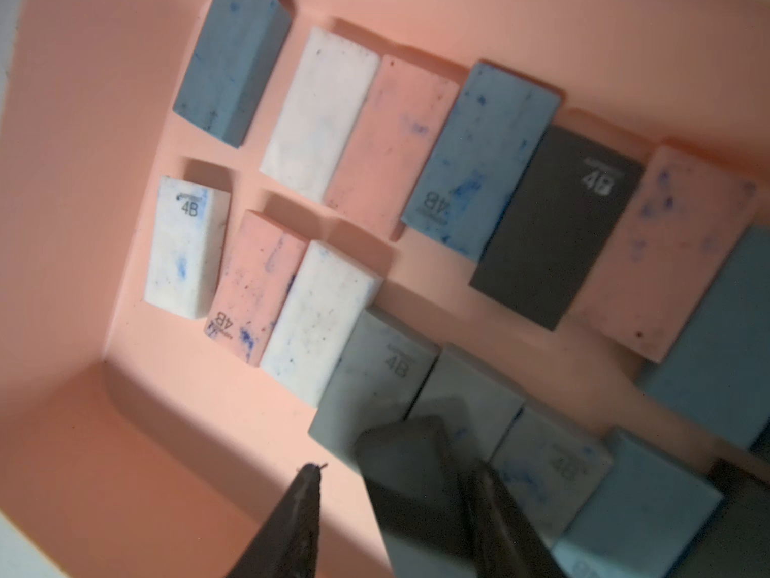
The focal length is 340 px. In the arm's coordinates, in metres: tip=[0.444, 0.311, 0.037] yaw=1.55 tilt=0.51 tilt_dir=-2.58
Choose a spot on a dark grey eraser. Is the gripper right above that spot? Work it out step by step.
Dark grey eraser: at (411, 482)
Spot straight below the gripper: (396, 482)
Offset right in the image ≈ 0.006 m
Offset up in the image ≈ 0.004 m
Image right, in the arm's axes = (cos(yaw), sin(yaw)) = (cos(1.55), sin(1.55)) = (0.021, 1.000)
Image up, in the arm's axes = (-sin(yaw), cos(yaw)) = (-1.000, 0.021)
Move = offset right * image right + offset up * image up = 0.006 * (0.021, 1.000) + 0.004 * (-1.000, 0.021) = (-0.004, 0.006) m
Goal = tip + move = (0.444, 0.311) + (-0.004, 0.006) = (0.440, 0.317) m
Length of the move = sqrt((-0.004)^2 + 0.006^2) = 0.007 m
Lined up (within 0.02 m)? 0.007 < 0.02, so yes
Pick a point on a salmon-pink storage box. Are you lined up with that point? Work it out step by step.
Salmon-pink storage box: at (42, 408)
Spot straight below the gripper: (396, 482)
Offset right in the image ≈ -0.138 m
Offset up in the image ≈ 0.006 m
Image right, in the arm's axes = (cos(yaw), sin(yaw)) = (cos(1.55), sin(1.55)) = (0.021, 1.000)
Image up, in the arm's axes = (-sin(yaw), cos(yaw)) = (-1.000, 0.021)
Move = offset right * image right + offset up * image up = -0.138 * (0.021, 1.000) + 0.006 * (-1.000, 0.021) = (-0.009, -0.138) m
Goal = tip + move = (0.444, 0.311) + (-0.009, -0.138) = (0.435, 0.173) m
Length of the move = sqrt((-0.009)^2 + (-0.138)^2) = 0.138 m
Lined up (within 0.02 m)? 0.138 >= 0.02, so no
